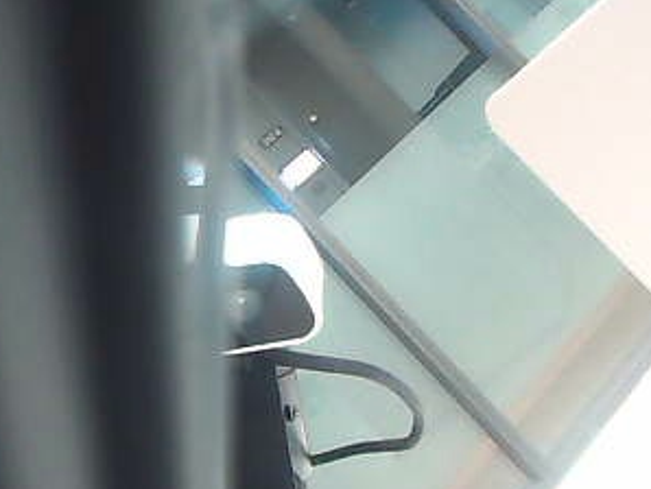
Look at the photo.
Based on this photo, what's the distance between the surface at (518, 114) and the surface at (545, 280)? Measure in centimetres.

237.4 cm

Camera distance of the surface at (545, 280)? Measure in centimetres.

328.6 cm

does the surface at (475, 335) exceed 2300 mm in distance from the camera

yes

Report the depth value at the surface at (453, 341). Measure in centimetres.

318.1 cm

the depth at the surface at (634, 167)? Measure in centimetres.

93.4 cm

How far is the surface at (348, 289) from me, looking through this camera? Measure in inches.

125.5 in

